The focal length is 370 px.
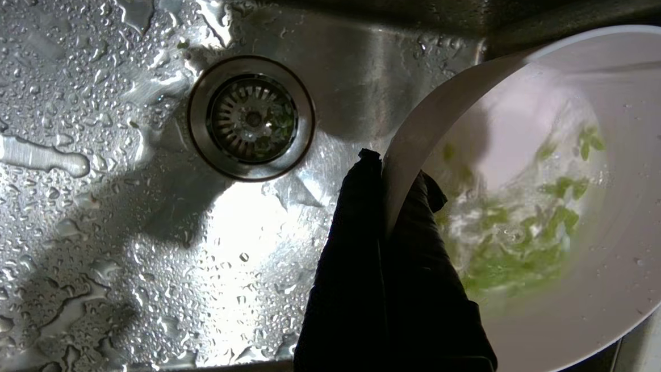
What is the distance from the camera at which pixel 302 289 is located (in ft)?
1.351

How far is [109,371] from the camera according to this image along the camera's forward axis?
383 millimetres

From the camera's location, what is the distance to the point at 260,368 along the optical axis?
42.1cm

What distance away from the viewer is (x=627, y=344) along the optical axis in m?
0.265

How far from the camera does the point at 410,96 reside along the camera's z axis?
0.394 m
